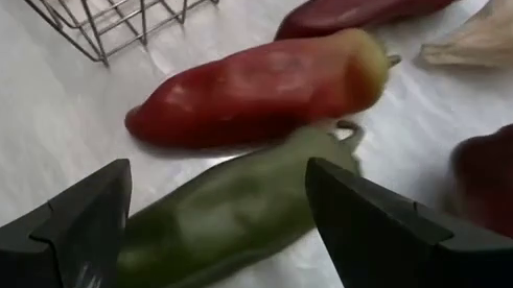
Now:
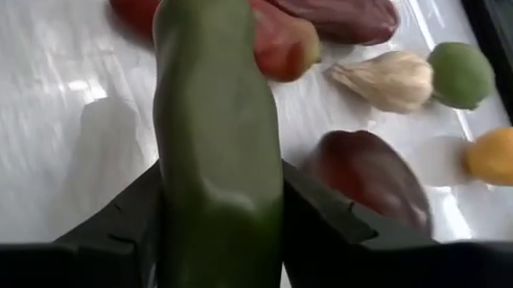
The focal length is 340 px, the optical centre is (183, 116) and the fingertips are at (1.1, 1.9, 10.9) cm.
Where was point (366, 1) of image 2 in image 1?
out of view
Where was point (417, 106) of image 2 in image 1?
out of view
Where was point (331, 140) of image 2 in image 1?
[465, 155]
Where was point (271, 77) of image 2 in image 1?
[345, 113]
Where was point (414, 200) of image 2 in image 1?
out of view
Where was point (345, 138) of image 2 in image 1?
[485, 144]
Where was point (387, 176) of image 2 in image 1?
out of view
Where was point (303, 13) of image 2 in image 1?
[350, 16]
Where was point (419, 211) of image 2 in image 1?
out of view
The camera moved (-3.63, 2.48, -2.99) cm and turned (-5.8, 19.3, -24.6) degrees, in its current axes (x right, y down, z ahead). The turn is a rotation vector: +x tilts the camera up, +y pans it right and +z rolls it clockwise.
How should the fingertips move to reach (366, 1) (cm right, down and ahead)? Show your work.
Match in image 1: out of view, so can't triangulate
Depth ≈ 23.8 cm
Right of the camera ≈ 12.9 cm
Down from the camera ≈ -8.2 cm
From the fingertips = (right, down, depth) − fingertips = (12.9, -8.2, 23.8) − (1.1, 1.9, 10.9) = (11.8, -10.1, 12.9) cm
Between the fingers? no
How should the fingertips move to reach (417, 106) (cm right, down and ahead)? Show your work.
Match in image 1: out of view, so can't triangulate
Depth ≈ 23.8 cm
Right of the camera ≈ 16.6 cm
Down from the camera ≈ -0.7 cm
From the fingertips = (right, down, depth) − fingertips = (16.6, -0.7, 23.8) − (1.1, 1.9, 10.9) = (15.5, -2.6, 12.9) cm
Between the fingers? no
